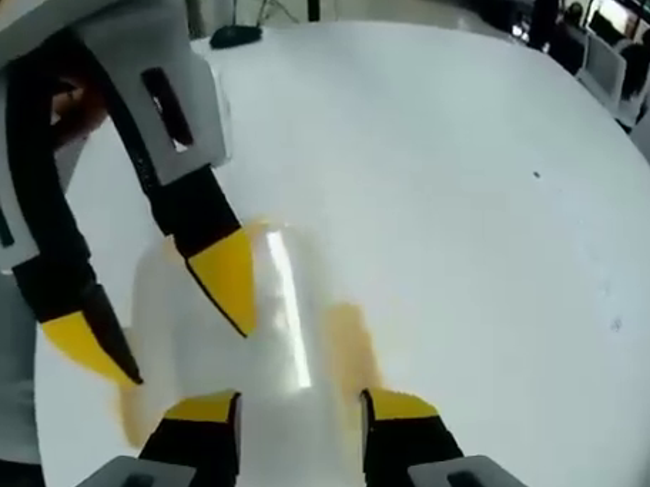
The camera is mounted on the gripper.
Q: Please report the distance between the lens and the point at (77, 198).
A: Its depth is about 0.266 m.
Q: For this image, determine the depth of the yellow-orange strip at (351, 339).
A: It's 0.209 m away.
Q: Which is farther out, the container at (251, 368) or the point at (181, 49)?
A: My answer is the container at (251, 368).
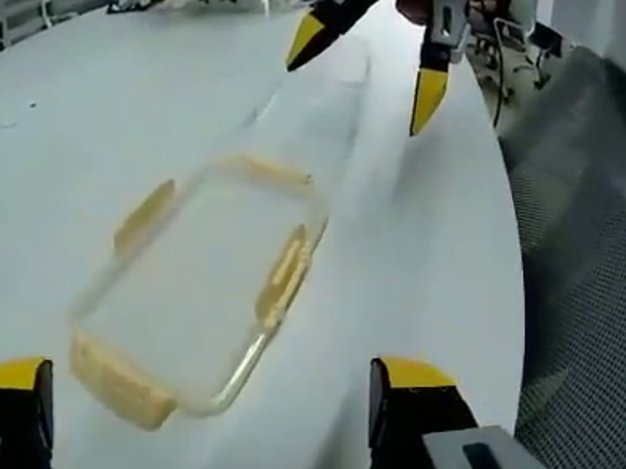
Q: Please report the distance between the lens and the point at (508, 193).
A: Its depth is about 0.299 m.
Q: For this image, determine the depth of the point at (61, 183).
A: It's 0.237 m away.
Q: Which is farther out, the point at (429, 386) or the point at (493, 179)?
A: My answer is the point at (493, 179).
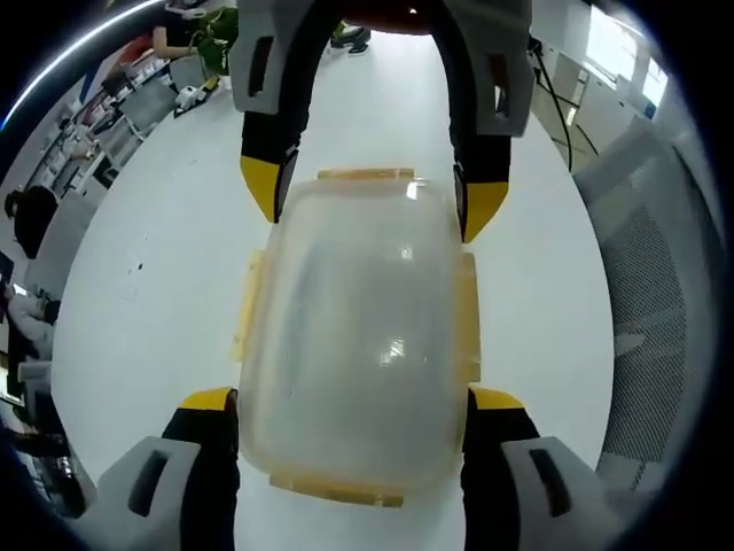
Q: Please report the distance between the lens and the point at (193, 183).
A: Its depth is about 0.293 m.
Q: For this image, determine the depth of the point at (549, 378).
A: It's 0.138 m away.
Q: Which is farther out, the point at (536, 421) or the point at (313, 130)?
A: My answer is the point at (313, 130).
